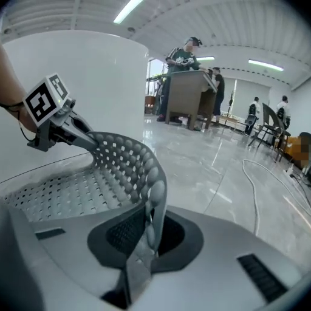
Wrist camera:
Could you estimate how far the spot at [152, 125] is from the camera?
About 1183 millimetres.
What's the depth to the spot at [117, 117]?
About 423 millimetres.
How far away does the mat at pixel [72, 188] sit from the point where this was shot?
About 193 millimetres.
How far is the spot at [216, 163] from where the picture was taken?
About 428 millimetres.
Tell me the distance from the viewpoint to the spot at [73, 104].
About 149 millimetres.
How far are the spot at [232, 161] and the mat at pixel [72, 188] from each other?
About 744 millimetres.
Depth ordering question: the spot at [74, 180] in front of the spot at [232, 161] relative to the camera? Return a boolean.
True
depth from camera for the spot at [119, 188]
About 213 millimetres.
